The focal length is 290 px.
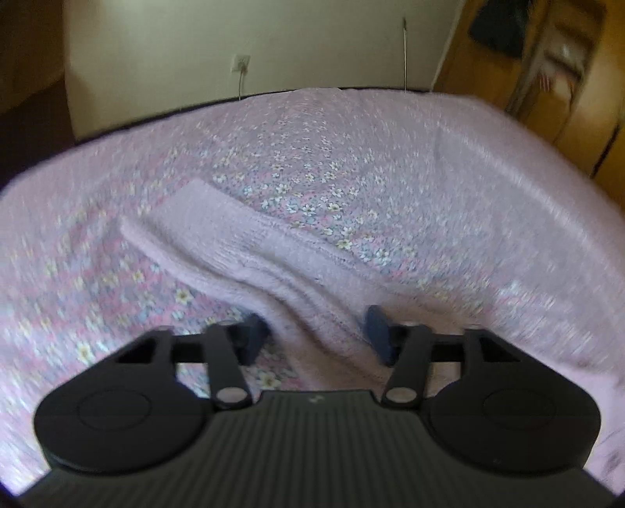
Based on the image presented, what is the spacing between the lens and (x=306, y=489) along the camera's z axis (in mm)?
36

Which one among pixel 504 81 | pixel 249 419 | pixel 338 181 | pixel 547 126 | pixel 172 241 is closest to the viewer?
pixel 249 419

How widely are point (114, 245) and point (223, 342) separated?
14.0 centimetres

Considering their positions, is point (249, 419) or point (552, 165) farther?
point (552, 165)

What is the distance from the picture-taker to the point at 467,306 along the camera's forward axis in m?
0.198

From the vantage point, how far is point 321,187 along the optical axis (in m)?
0.261

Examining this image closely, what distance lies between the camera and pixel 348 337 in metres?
0.164

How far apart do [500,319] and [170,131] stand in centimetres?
37.5

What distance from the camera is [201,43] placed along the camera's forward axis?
110.8cm

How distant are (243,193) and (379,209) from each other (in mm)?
119

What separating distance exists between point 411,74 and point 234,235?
301.2 centimetres

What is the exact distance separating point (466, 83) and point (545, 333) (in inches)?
133.71

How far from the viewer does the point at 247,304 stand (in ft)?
0.535

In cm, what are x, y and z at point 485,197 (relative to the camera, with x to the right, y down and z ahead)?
(21.9, -6.2, 32.9)

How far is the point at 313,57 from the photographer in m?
1.627

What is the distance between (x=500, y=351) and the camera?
0.249ft

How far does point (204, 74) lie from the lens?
124.4 centimetres

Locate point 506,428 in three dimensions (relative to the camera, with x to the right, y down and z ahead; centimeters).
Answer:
(4.0, 3.9, 4.3)

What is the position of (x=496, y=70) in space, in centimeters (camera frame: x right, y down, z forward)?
(190.7, -184.8, 221.8)

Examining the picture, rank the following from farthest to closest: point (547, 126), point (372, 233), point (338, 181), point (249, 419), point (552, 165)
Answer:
point (547, 126)
point (552, 165)
point (338, 181)
point (372, 233)
point (249, 419)

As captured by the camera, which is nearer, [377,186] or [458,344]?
[458,344]

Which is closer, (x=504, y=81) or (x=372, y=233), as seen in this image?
(x=372, y=233)

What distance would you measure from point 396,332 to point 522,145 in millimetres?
860
